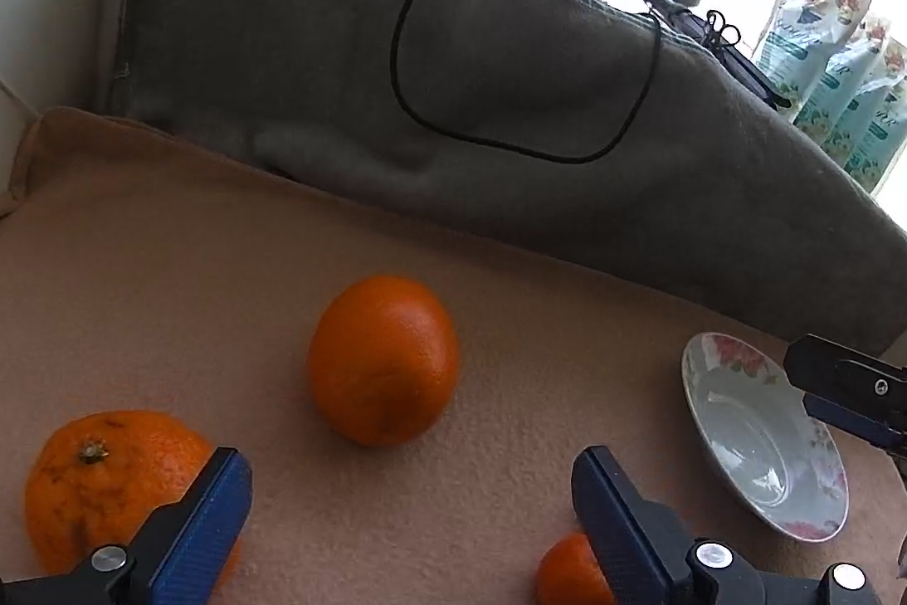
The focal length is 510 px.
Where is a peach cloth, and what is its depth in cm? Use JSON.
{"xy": [158, 273], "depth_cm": 24.3}
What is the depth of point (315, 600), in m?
0.159
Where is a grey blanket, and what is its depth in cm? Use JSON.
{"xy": [260, 0], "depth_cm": 25.4}
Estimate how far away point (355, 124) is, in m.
0.304
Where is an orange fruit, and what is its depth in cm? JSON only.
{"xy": [384, 355], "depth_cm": 19.1}
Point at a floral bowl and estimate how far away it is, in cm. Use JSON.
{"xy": [777, 456], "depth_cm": 29.7}
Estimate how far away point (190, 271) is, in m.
0.251
